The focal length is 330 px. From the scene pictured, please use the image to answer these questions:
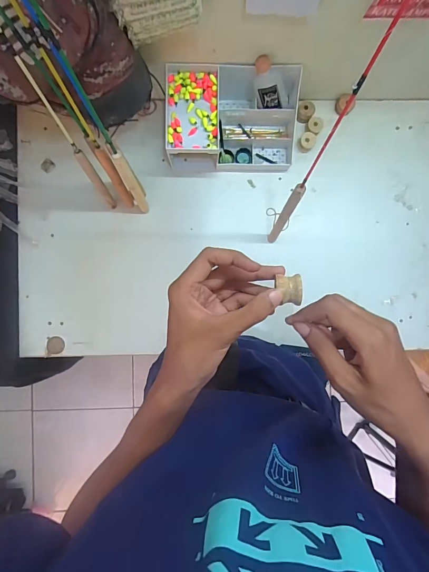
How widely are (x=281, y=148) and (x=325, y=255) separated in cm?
22.6

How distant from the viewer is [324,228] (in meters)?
0.66

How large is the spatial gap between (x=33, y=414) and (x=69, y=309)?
91.7 centimetres

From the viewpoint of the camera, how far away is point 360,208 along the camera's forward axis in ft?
2.17

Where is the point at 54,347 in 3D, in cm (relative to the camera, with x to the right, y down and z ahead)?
(-30.8, 11.8, 64.4)

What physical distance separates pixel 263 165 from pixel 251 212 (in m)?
0.09

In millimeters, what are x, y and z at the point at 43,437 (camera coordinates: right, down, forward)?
(-677, 600, 1325)

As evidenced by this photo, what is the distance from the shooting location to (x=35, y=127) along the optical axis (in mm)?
639

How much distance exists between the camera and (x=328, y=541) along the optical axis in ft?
0.73

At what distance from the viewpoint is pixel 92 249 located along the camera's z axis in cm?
66.6

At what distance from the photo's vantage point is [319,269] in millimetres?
661

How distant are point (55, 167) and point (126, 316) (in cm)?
32.2

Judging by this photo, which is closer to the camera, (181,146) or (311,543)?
(311,543)

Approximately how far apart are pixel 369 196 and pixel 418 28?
10.38 inches

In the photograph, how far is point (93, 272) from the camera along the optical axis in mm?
667

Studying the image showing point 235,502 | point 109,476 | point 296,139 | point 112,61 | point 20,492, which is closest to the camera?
point 235,502

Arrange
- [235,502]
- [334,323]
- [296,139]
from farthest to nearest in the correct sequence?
[296,139] > [334,323] > [235,502]

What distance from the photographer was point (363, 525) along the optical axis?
0.804 ft

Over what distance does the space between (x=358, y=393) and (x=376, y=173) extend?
53.6 centimetres

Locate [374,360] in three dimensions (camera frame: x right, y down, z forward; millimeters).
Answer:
(127, 59, 265)

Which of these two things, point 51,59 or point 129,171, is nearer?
point 51,59

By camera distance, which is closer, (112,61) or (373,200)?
(112,61)

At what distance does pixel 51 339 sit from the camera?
0.64m
